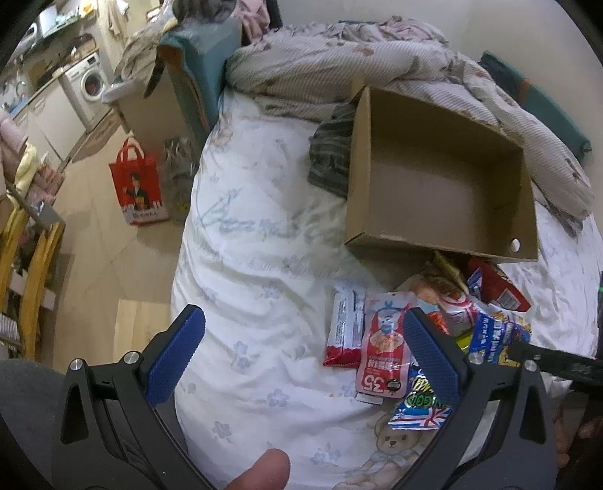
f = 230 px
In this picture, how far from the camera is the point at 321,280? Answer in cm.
26.6 centimetres
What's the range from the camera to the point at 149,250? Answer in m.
0.793 metres
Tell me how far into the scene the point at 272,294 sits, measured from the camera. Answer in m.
0.259 metres
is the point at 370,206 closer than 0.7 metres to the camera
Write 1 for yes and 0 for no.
1
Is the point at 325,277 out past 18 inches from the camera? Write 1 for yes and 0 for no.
0
